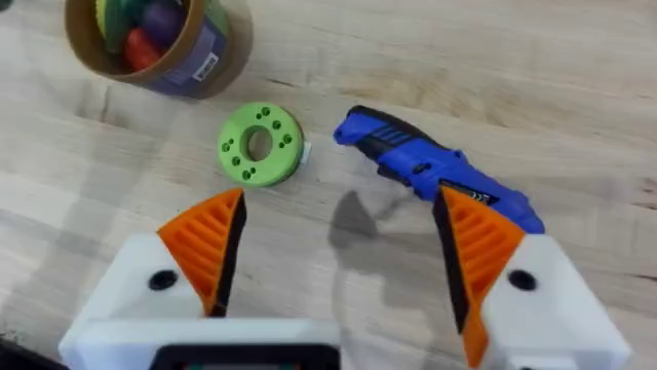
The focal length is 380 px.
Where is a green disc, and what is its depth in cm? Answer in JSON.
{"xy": [257, 117], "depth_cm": 39.7}
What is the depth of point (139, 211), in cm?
43.6
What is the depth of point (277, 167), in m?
0.382
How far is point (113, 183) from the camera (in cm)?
44.5
